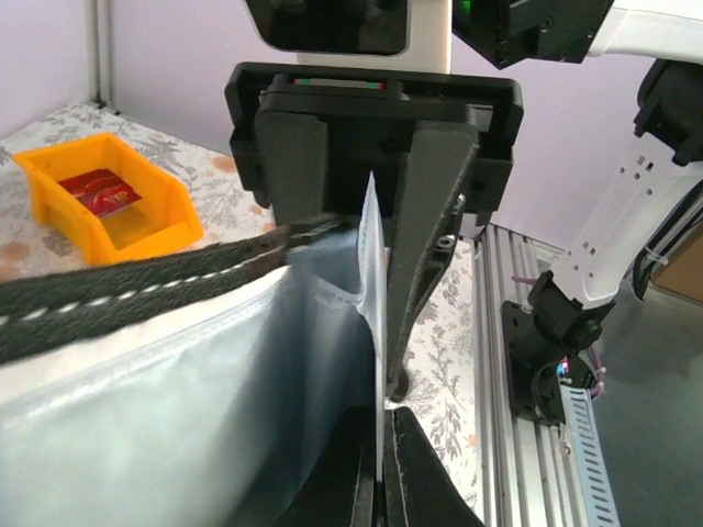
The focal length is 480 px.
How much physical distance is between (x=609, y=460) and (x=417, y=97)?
0.571 meters

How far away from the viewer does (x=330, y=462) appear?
0.070 meters

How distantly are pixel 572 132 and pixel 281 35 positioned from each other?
0.734 metres

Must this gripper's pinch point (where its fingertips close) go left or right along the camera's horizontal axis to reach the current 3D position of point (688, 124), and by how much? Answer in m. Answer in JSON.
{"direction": "right", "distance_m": 0.266}

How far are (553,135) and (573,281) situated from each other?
34.0 centimetres

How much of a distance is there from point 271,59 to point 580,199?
1.890 ft

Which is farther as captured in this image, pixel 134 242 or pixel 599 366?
pixel 599 366

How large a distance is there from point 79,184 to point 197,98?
30.7cm

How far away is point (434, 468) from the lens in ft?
0.223

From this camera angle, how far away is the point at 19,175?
626mm

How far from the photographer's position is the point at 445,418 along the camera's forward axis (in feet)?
1.761

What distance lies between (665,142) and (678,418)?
44.7cm

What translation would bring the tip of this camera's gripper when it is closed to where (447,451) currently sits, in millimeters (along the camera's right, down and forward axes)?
(98, 169, 412)

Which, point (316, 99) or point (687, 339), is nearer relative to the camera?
point (316, 99)

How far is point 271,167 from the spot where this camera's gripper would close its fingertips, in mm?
85

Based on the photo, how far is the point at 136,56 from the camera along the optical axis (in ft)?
2.623

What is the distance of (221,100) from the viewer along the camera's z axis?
821 millimetres

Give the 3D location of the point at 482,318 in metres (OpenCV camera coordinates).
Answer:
(0.192, 0.081, 0.684)

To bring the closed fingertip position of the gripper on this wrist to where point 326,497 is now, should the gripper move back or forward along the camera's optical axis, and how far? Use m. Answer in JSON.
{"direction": "back", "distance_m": 0.033}

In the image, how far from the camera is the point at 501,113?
0.160 metres

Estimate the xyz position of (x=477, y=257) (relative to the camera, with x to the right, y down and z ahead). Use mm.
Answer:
(216, -10, 806)

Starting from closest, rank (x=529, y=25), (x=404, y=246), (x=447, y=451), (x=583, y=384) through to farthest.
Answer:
(x=404, y=246)
(x=529, y=25)
(x=447, y=451)
(x=583, y=384)

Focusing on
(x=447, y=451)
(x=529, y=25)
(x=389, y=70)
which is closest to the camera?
(x=389, y=70)

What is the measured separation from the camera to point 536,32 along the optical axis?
212mm

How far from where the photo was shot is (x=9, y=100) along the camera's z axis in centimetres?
65.9

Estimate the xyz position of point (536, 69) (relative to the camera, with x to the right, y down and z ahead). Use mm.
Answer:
(280, -292, 701)

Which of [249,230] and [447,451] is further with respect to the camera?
[249,230]
